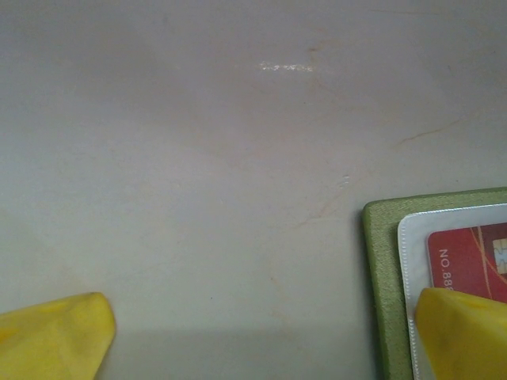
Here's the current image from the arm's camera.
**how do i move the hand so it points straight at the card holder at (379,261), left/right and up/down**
You'd go 39 mm to the right and 7 mm up.

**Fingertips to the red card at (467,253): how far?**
71 mm in a straight line.

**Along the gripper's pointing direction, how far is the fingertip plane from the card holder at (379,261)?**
12 mm more.

